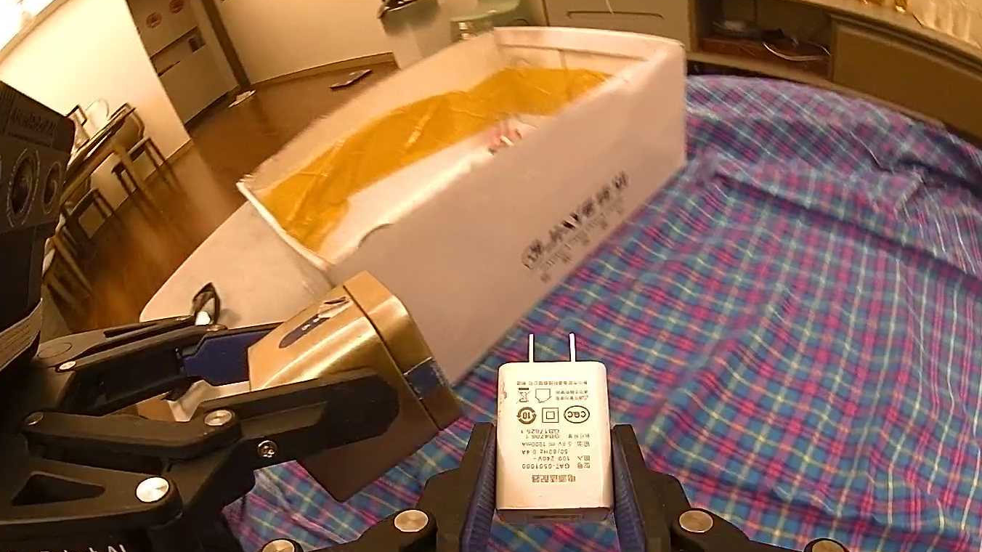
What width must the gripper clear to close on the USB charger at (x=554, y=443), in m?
0.030

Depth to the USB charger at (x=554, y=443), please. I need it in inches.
4.4

